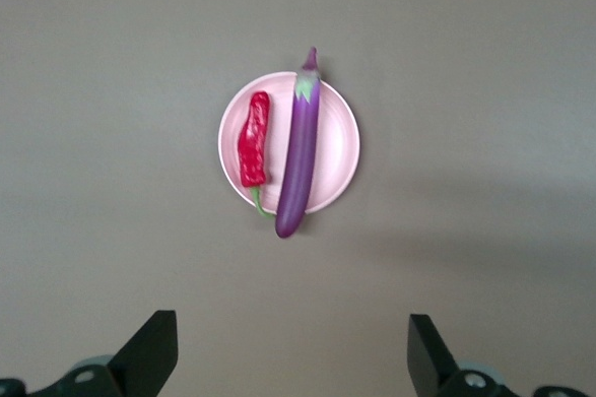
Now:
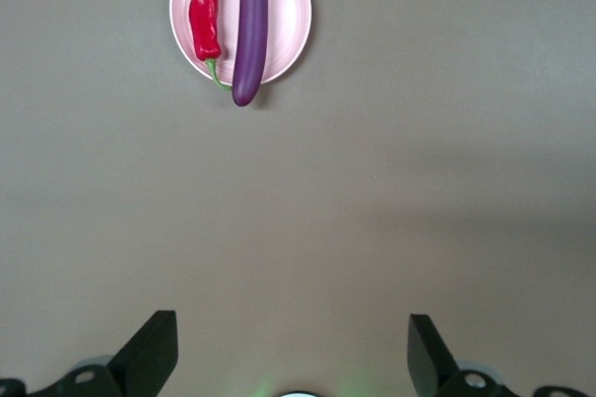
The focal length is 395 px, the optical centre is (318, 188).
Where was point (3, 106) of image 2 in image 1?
[46, 213]
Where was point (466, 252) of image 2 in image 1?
hidden
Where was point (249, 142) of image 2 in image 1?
[286, 266]
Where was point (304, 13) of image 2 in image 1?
[351, 148]
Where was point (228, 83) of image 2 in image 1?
[272, 211]
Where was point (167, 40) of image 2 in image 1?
[212, 161]
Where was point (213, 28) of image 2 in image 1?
[260, 157]
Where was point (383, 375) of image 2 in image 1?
out of view
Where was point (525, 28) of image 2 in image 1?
[574, 172]
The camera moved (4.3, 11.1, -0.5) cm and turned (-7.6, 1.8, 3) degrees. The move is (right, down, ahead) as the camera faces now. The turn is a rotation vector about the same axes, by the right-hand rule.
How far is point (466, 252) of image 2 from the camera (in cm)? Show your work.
Match in image 1: hidden, so can't triangulate
Depth by eye ≈ 62.4 cm
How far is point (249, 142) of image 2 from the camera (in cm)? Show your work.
Match in image 1: (286, 266)
Lens distortion: small
Without the rotation = (286, 266) rotated by (7.6, -1.8, -3) degrees = (277, 215)
Parallax in y = 215 − 142 = 73 px
Pixels from centre = 215 − 188 = 27 px
Depth = (focal length × move down − pixels from centre × move ahead) ÷ parallax = (395 × 11.1 − 27 × (-0.5)) ÷ 73 = (4384.5 − (-13.5)) ÷ 73 = 4398 ÷ 73 = 60.2 cm
